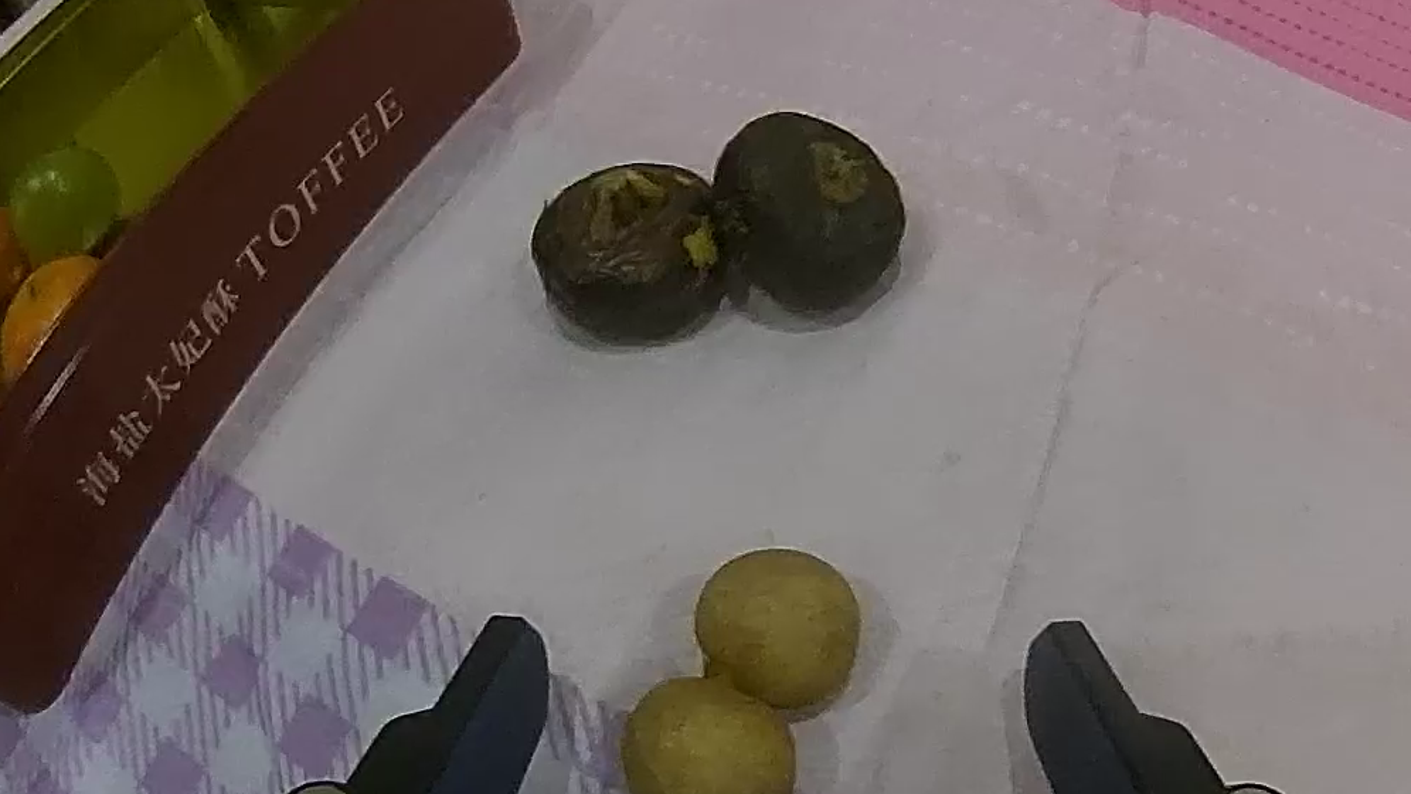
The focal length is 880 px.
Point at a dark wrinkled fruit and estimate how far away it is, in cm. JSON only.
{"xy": [625, 253], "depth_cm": 16.2}
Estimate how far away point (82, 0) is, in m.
0.217
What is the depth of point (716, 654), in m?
0.125
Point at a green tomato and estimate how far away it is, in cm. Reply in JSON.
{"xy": [67, 194], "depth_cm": 18.2}
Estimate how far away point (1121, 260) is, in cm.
18.5
